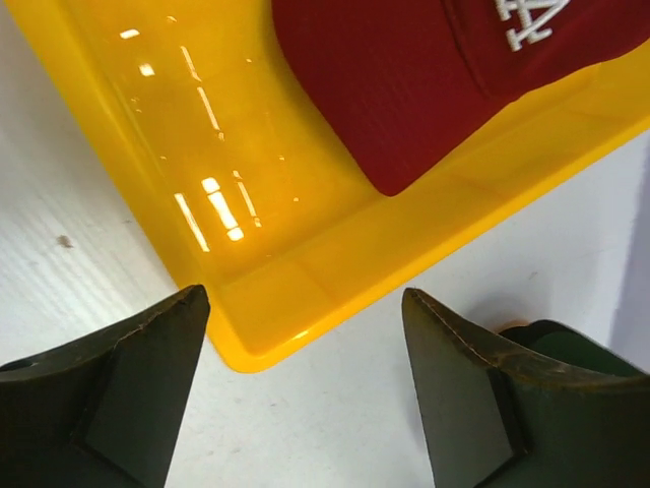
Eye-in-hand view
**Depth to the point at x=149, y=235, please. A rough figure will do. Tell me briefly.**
Around 15 centimetres.

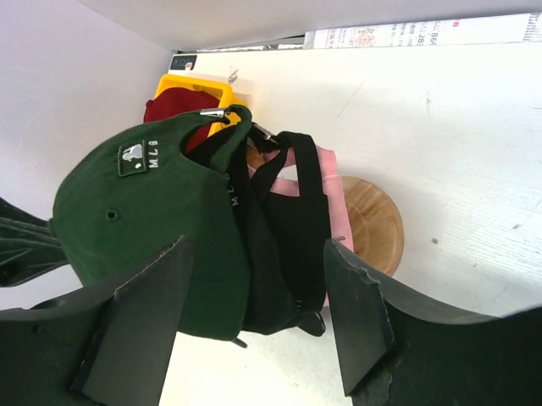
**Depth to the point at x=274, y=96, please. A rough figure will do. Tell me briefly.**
Around 55 centimetres.

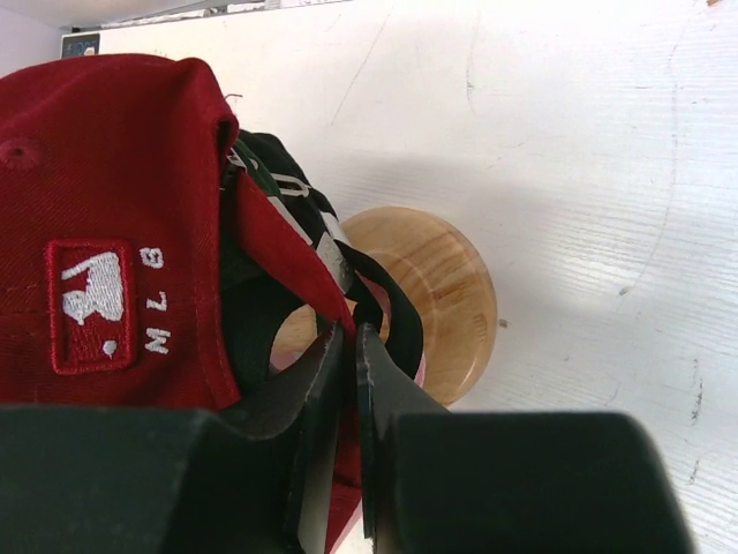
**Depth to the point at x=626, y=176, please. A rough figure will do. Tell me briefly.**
Around 26 centimetres.

